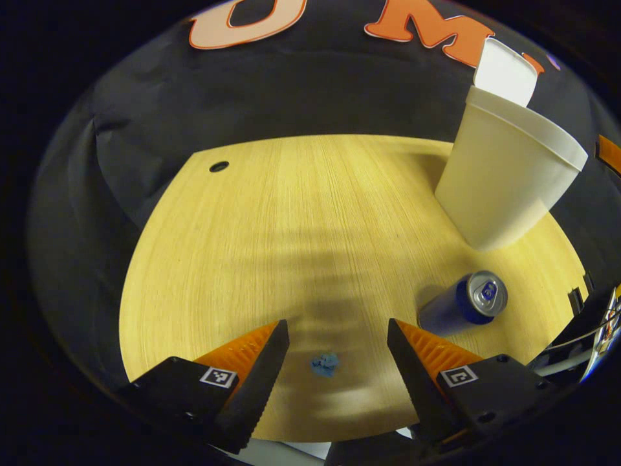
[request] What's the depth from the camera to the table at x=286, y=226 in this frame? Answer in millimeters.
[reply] 265 mm.
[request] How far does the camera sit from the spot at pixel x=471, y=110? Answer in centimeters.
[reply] 16.3 cm.
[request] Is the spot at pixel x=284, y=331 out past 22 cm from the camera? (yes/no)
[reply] No.
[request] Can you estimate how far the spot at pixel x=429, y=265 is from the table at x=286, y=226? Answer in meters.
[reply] 0.186 m.
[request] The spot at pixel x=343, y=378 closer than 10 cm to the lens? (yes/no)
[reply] No.
